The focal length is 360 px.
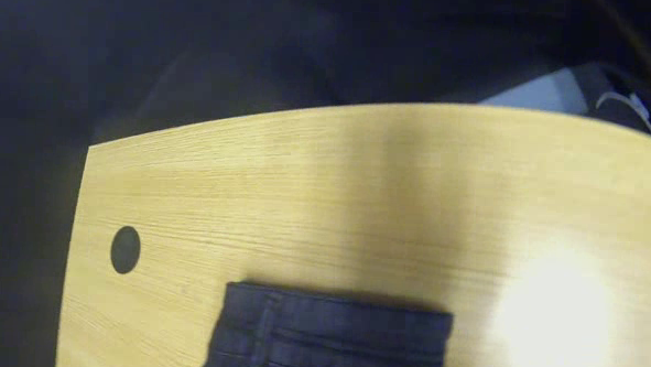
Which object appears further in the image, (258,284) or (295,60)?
(295,60)

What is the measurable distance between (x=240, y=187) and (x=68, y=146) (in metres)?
0.26

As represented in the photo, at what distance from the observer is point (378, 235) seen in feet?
0.76

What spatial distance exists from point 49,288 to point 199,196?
265 millimetres

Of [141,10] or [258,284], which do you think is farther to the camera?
[141,10]

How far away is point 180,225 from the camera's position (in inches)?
11.79

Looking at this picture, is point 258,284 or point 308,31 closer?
point 258,284

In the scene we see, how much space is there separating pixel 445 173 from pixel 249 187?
153mm

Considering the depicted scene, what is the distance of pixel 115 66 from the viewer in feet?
1.39

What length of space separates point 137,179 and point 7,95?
199 millimetres

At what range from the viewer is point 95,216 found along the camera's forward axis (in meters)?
0.36

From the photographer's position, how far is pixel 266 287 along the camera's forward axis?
244 mm

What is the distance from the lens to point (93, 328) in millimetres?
305

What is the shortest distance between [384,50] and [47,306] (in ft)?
2.60

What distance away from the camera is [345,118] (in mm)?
268

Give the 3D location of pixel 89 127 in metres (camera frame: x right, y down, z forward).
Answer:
(-0.295, -0.100, 0.387)

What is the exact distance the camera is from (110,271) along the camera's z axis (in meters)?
0.32

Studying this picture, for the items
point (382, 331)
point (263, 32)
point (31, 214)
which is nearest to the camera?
point (382, 331)

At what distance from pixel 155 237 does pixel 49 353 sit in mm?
274

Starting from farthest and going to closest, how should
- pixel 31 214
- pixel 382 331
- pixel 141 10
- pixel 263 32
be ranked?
pixel 263 32, pixel 141 10, pixel 31 214, pixel 382 331

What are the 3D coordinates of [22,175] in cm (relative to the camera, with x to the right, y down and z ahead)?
(-33.4, -3.0, 29.5)

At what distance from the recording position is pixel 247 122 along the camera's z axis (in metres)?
0.31

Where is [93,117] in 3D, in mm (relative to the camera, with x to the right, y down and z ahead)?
(-293, -117, 392)
